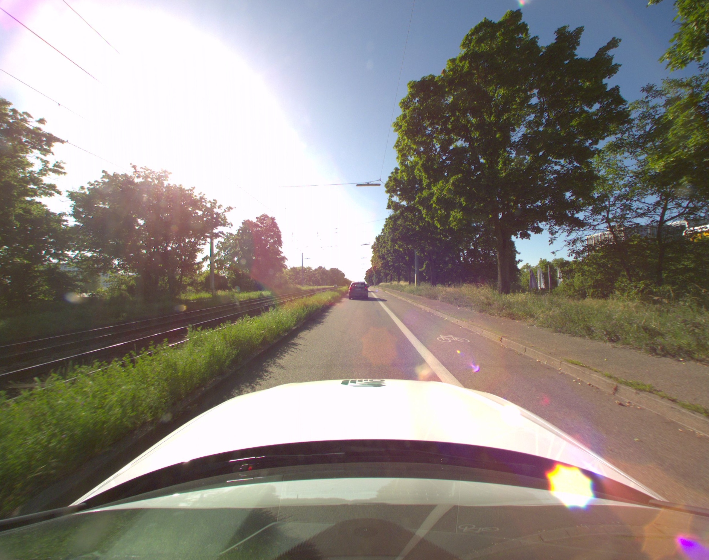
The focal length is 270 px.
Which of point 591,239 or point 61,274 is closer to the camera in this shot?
point 591,239

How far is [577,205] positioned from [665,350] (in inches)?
400

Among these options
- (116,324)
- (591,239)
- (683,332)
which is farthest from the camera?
(591,239)

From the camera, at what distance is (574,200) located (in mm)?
12563

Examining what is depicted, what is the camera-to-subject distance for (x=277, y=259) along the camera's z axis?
4827 cm

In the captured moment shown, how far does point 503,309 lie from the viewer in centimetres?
990

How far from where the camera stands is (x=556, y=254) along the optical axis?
46.7ft

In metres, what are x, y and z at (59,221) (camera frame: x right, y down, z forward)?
(-18.86, -3.53, 16.67)

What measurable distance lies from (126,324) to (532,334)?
1457cm

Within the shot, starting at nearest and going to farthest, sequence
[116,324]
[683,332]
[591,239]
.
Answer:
1. [683,332]
2. [116,324]
3. [591,239]

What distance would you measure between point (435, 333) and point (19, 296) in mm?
31757

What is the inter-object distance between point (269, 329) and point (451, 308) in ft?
30.0

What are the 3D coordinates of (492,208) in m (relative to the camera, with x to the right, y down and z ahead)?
(4.91, -2.56, 9.77)

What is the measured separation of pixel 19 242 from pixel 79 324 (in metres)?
8.97

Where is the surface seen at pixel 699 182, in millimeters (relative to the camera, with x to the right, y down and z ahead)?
(8531, -2372, 6661)

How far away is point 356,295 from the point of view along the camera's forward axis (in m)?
21.5

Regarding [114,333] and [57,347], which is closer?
[57,347]

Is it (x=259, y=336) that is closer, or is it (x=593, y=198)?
(x=259, y=336)

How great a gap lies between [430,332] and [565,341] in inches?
124

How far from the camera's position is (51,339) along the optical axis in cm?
761

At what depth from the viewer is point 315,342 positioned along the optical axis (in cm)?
679

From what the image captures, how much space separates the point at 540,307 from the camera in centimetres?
860

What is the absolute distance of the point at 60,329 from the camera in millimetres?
8663
